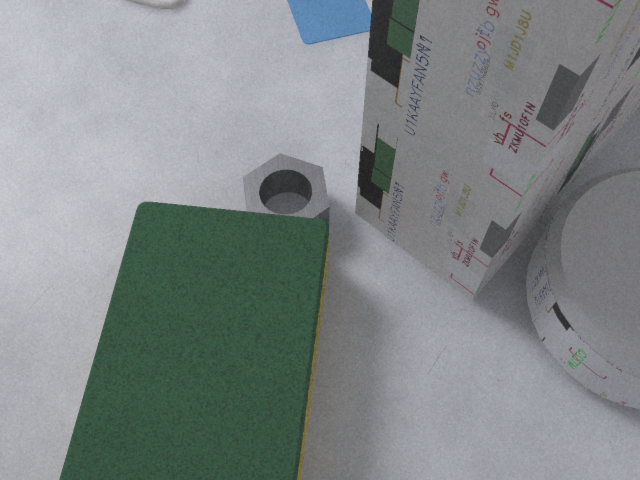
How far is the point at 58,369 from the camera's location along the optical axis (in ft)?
0.832

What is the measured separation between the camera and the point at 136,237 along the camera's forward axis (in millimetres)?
244

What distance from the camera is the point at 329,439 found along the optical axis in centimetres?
24.1

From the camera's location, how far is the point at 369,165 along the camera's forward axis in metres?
0.248

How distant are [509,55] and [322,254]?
0.101 m

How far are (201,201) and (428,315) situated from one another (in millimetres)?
104

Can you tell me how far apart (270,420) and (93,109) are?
0.570 ft

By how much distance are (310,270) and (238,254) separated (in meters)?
0.026

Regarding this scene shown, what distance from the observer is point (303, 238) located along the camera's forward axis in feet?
0.798

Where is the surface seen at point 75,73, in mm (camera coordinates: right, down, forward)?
(-114, -77, 321)

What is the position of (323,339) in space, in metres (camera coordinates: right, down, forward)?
(0.001, 0.037, 0.259)

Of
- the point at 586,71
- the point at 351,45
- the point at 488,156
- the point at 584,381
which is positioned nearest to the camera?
the point at 586,71

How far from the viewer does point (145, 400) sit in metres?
0.216

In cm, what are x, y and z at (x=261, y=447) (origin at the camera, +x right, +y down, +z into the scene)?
(-1.8, 6.3, 20.9)

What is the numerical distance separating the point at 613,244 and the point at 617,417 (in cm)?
6.2

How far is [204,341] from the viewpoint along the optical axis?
0.225m

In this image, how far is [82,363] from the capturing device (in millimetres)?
255

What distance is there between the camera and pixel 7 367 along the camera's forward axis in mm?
254

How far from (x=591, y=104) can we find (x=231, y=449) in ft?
0.476

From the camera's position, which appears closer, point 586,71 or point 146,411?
point 586,71

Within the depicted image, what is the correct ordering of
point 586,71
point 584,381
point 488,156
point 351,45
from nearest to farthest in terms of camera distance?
point 586,71 < point 488,156 < point 584,381 < point 351,45

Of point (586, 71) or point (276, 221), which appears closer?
point (586, 71)
